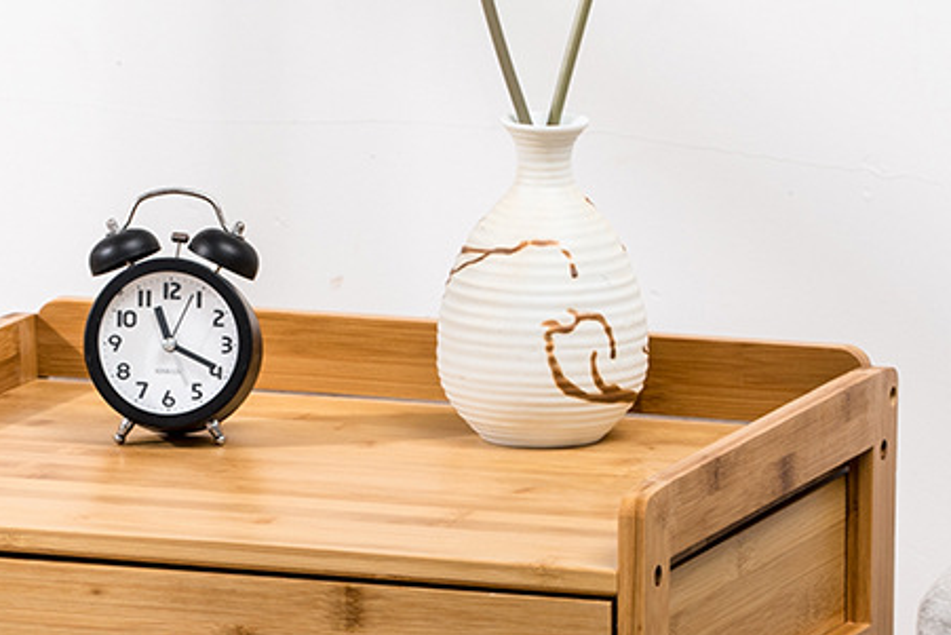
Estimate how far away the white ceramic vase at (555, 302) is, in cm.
321.7
